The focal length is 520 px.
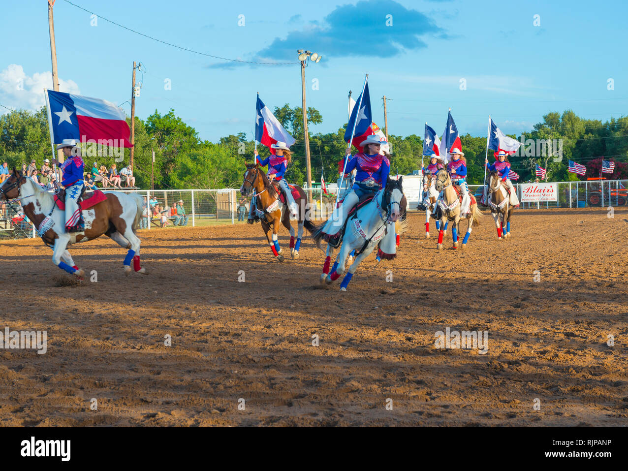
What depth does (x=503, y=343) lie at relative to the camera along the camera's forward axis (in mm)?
6155

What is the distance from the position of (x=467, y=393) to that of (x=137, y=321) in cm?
476

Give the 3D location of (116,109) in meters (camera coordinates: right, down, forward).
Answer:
(-6.20, -3.97, 16.20)

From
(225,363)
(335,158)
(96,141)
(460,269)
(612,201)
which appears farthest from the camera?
(335,158)

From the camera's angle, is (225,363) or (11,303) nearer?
(225,363)

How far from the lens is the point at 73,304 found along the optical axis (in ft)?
28.0

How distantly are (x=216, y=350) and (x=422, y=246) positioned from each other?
12.4 meters

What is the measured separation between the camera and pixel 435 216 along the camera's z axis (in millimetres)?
16048

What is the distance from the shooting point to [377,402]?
4.41 metres

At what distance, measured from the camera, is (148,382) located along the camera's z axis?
4.92m

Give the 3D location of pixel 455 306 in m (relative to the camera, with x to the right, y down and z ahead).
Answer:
(2.26, 1.14, 8.25)

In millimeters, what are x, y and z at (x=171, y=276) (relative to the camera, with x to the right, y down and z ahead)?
(-3239, 925, 11684)

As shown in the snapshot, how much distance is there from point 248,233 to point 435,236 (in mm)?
9559

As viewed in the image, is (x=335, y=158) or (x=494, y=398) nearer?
(x=494, y=398)

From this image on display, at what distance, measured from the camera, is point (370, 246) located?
29.8 feet

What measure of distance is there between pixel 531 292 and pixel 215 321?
18.6 feet

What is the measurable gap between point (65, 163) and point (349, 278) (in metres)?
6.08

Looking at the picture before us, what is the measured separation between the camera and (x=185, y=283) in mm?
10706

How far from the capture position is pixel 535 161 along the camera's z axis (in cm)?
7238

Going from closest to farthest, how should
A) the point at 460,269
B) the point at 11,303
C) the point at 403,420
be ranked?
1. the point at 403,420
2. the point at 11,303
3. the point at 460,269

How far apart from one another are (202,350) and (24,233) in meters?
21.4

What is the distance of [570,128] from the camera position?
7685cm

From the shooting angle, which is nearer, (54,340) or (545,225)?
(54,340)
